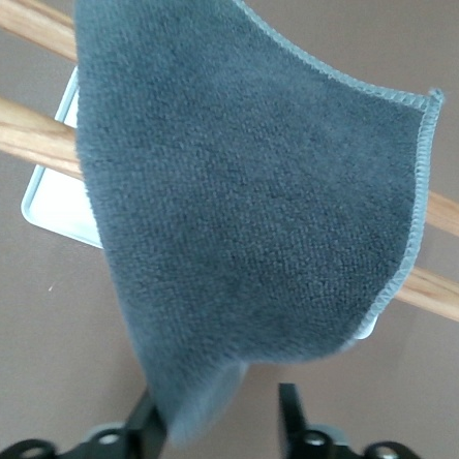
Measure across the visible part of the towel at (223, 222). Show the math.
Real span ≈ 10.4 cm
Endpoints: (96, 222), (424, 222)
Span in the image = 424 - 96 = 328 px
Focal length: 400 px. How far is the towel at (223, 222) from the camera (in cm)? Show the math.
Depth = focal length × real span / span in the image = 400 × 10.4 / 328 = 12.7 cm
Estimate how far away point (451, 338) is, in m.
0.304
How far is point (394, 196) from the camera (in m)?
0.135
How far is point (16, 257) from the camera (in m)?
0.235
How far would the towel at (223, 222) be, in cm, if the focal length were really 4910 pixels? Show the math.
Depth = focal length × real span / span in the image = 4910 × 10.4 / 328 = 155.7 cm
